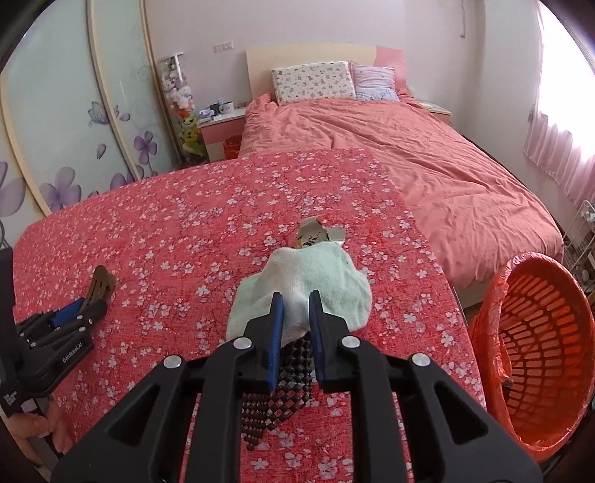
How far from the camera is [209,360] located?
0.217ft

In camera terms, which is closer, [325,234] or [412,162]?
[325,234]

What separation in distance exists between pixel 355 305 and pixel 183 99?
7.013 feet

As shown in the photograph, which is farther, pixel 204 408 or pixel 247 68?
pixel 247 68

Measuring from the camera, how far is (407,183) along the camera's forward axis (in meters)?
0.717

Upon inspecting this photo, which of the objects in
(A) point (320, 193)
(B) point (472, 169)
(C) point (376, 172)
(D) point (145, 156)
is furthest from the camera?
(D) point (145, 156)

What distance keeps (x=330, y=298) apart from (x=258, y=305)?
41mm

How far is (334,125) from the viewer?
3.916ft

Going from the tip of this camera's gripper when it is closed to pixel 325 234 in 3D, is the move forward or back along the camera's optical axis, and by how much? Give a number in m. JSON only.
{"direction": "forward", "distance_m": 0.056}

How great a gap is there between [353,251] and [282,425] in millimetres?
160

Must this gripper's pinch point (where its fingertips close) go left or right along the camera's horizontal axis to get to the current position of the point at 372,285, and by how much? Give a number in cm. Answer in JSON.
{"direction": "right", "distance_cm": 6.2}

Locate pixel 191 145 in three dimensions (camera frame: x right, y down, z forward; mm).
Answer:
(-975, -899, 1829)

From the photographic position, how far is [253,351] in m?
0.075

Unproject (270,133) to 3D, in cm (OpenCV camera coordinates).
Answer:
(-14.5, -58.1, 112.7)

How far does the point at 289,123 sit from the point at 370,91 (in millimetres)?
930

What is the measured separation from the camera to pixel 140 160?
1.356 metres

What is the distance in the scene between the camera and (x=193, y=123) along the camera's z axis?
5.467ft

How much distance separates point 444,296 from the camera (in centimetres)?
16.6

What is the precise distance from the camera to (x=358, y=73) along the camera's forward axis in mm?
1526

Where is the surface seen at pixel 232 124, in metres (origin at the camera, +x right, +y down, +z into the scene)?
(-0.514, -0.934, 1.596)

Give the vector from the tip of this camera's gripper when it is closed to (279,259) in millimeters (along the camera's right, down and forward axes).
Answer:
(-12, -27, 7)

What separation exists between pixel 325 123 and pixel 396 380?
1382 mm

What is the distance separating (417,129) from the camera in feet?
3.707

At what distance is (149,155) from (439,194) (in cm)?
194.9

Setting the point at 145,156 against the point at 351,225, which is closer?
the point at 351,225

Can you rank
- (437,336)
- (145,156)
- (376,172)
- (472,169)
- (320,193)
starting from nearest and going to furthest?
1. (437,336)
2. (320,193)
3. (376,172)
4. (472,169)
5. (145,156)

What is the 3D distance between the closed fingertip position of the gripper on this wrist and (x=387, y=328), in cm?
7.8
